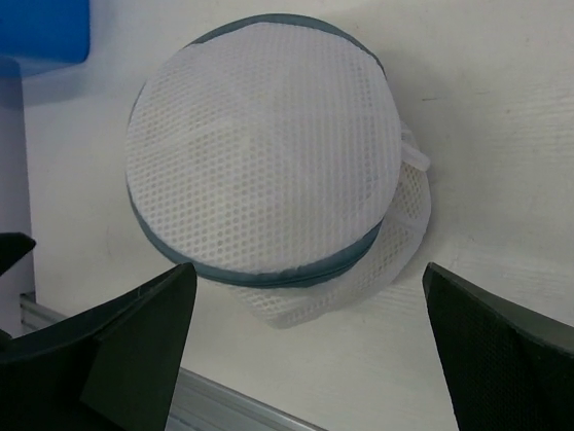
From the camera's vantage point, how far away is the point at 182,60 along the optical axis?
0.777 feet

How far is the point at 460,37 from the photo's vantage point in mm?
255

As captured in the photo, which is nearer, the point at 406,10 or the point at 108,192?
the point at 406,10

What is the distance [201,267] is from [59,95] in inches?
22.05

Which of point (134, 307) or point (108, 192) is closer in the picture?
point (134, 307)

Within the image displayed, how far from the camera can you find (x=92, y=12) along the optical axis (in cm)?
54.9

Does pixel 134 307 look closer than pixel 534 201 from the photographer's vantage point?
Yes

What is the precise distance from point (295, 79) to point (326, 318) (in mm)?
205

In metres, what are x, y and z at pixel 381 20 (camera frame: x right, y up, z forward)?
(0.068, 0.142, 0.288)

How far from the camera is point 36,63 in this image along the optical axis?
0.530 meters

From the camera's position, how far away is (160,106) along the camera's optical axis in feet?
0.750

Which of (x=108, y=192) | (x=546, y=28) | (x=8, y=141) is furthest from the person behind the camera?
(x=8, y=141)

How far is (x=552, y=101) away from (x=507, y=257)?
97mm

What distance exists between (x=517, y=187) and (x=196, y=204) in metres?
0.190

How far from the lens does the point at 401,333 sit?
0.981ft

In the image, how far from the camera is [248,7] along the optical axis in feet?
1.213

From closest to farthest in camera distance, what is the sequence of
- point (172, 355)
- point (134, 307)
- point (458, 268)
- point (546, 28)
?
1. point (134, 307)
2. point (172, 355)
3. point (546, 28)
4. point (458, 268)

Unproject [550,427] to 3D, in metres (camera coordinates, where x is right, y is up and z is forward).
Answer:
(0.047, -0.038, 0.069)

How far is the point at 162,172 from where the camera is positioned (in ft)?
0.713

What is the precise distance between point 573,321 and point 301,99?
0.204 meters

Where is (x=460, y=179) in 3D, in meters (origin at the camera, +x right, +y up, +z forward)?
(0.115, 0.024, 0.261)

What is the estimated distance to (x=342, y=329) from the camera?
0.333 metres

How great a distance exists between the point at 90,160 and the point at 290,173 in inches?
18.73
